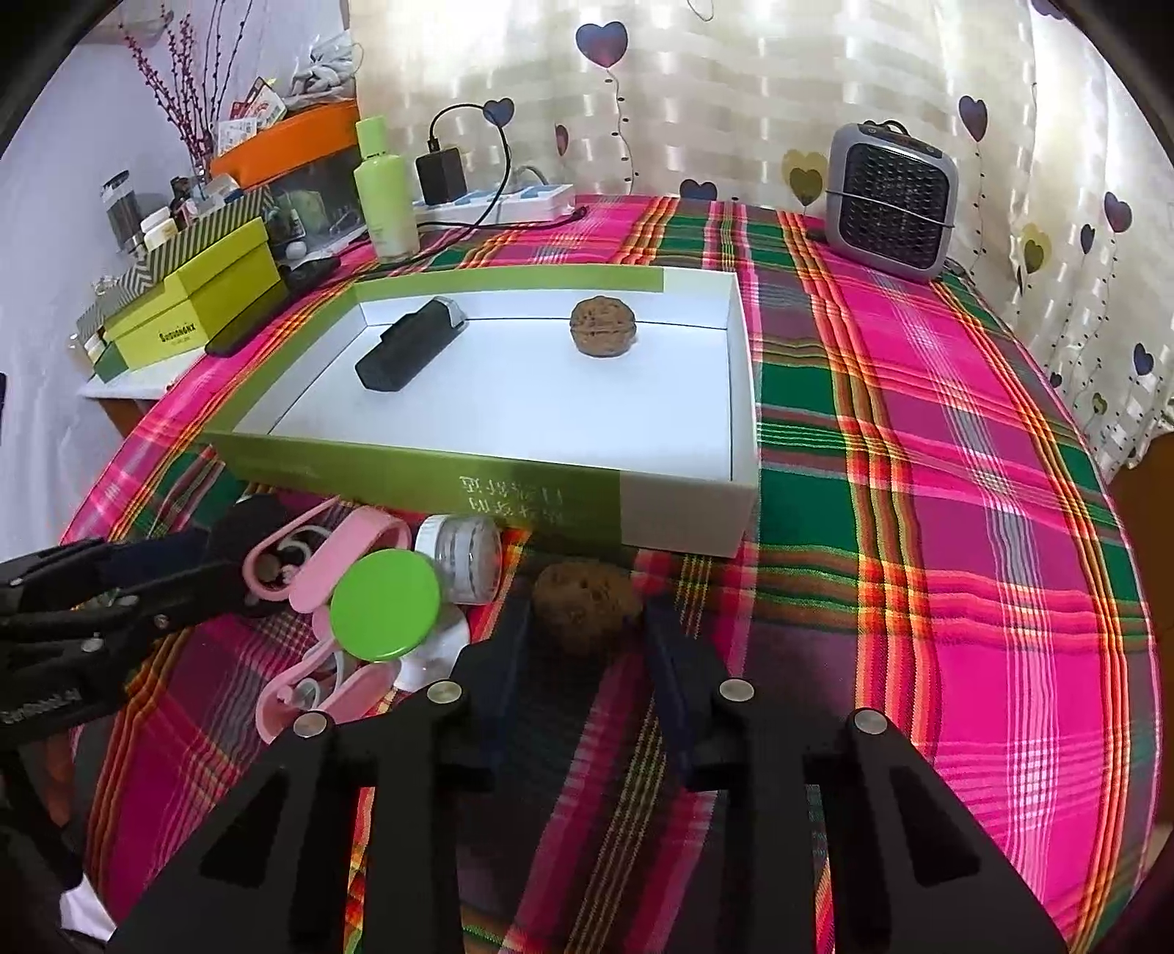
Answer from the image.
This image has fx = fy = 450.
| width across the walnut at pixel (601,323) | 0.031 meters |
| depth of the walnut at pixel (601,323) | 0.201 meters |
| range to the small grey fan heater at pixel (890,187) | 0.238 meters |
